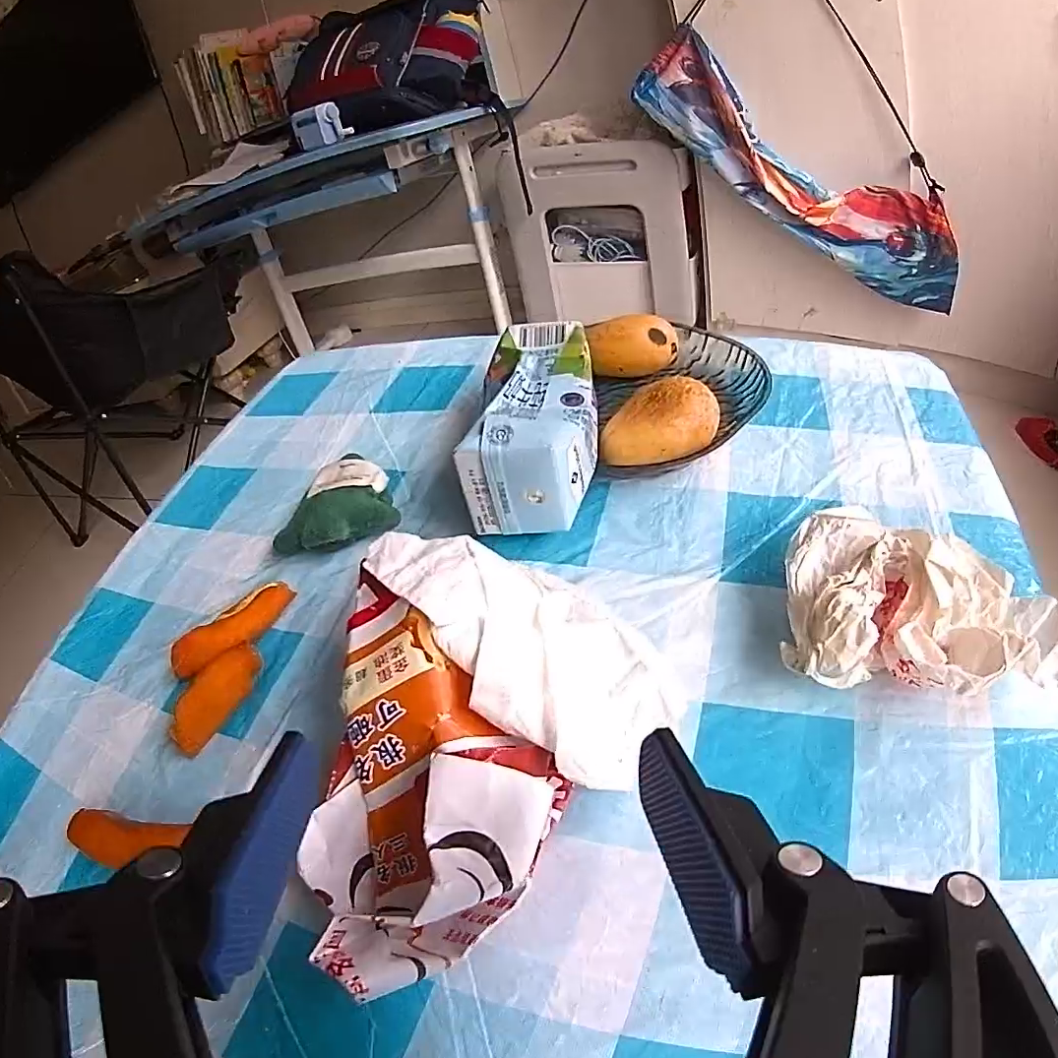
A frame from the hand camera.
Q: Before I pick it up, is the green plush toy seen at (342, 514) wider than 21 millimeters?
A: yes
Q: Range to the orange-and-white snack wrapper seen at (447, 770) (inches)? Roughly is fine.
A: approx. 6 inches
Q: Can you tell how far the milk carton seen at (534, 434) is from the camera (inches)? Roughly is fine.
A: approx. 9 inches
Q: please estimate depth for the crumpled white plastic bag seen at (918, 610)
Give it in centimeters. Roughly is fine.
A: approx. 16 centimeters
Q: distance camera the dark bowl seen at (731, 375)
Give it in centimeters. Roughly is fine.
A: approx. 30 centimeters
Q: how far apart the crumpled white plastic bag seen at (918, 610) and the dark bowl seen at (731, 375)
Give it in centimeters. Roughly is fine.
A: approx. 19 centimeters
